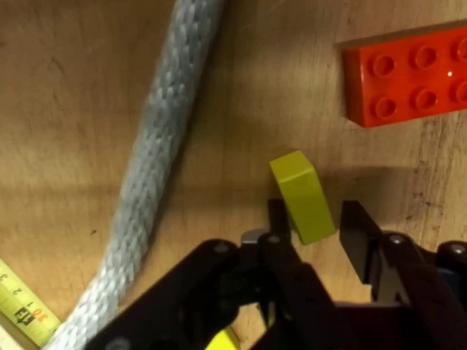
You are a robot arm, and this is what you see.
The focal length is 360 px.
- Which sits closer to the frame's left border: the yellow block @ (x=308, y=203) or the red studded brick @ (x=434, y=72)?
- The yellow block
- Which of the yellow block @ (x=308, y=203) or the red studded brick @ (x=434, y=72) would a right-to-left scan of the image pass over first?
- The red studded brick
